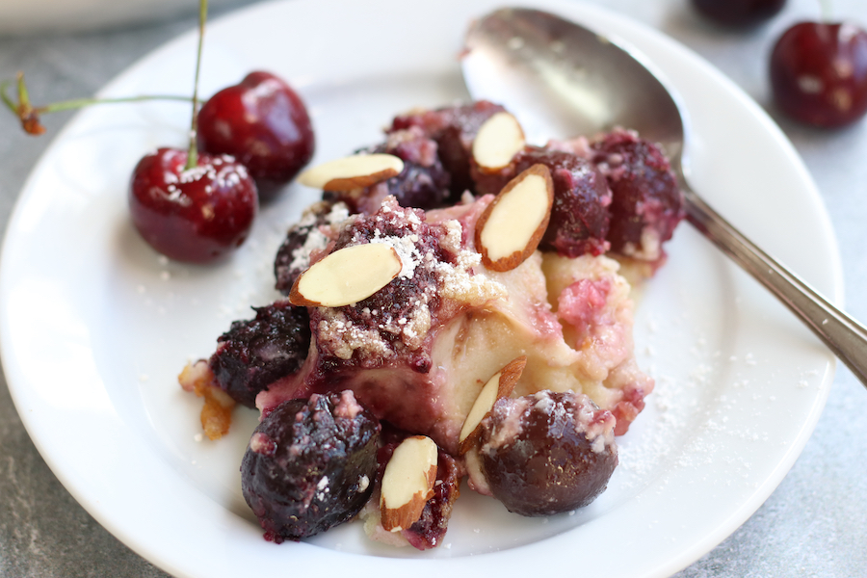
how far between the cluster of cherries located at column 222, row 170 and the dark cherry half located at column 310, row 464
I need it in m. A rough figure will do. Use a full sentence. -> The Euclidean distance from the cluster of cherries located at column 222, row 170 to the dark cherry half located at column 310, row 464 measures 0.07m.
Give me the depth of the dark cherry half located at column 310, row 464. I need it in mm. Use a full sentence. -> The range from the camera to the dark cherry half located at column 310, row 464 is 162mm.
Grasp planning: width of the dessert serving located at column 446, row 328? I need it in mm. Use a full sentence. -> The physical width of the dessert serving located at column 446, row 328 comes out to 91mm.
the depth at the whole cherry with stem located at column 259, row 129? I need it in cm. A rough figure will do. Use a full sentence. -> In camera coordinates, the whole cherry with stem located at column 259, row 129 has a depth of 22cm.
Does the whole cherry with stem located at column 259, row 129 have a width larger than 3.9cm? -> Nope
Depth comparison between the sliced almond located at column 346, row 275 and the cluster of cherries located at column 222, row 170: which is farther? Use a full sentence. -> Of the sliced almond located at column 346, row 275 and the cluster of cherries located at column 222, row 170, the one farther from the camera is the cluster of cherries.
